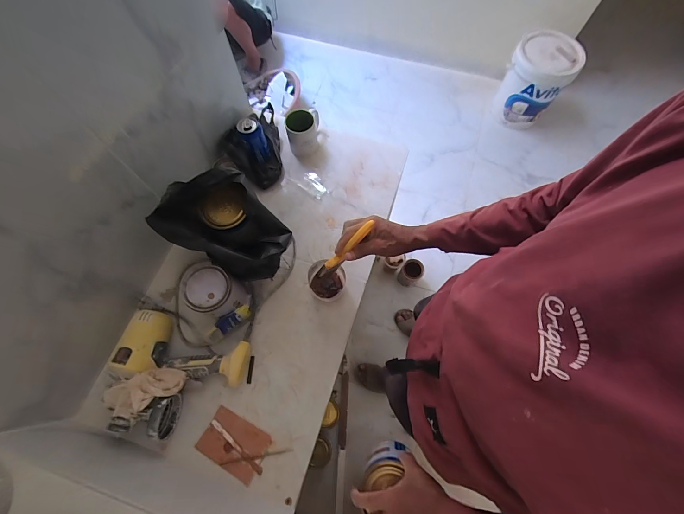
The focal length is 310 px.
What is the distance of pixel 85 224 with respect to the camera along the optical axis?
56.0 cm

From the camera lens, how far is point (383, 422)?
128.6 centimetres

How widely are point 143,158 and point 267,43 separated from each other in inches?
69.24

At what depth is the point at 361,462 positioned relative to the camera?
1234 millimetres

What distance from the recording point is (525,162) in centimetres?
179.6

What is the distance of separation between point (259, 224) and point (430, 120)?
152.3 cm

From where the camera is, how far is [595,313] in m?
0.202

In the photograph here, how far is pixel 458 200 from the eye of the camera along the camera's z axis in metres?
1.733

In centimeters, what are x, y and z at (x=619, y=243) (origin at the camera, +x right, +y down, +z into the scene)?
(18.3, -0.9, 20.4)

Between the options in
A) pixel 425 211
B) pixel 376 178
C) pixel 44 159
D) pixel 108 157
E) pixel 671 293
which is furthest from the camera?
pixel 425 211

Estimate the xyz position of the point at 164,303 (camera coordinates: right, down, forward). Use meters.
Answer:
(-0.426, 0.110, 0.743)

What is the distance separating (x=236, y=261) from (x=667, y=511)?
1.939ft

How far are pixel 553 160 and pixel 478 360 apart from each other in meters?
2.127

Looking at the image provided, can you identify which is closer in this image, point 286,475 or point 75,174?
point 75,174

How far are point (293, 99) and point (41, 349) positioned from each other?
169.7cm

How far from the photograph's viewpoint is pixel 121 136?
1.884 feet

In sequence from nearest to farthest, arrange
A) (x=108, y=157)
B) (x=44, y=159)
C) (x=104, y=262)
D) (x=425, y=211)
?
(x=44, y=159) → (x=108, y=157) → (x=104, y=262) → (x=425, y=211)

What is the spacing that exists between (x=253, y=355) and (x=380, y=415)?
82.5 cm

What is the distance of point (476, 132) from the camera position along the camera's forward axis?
1.746 m

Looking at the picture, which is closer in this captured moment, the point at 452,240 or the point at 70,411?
the point at 452,240

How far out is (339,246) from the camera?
0.570m

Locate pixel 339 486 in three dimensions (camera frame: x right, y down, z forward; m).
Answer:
(-0.010, 0.883, 1.193)

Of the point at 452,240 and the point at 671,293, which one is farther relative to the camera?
the point at 452,240
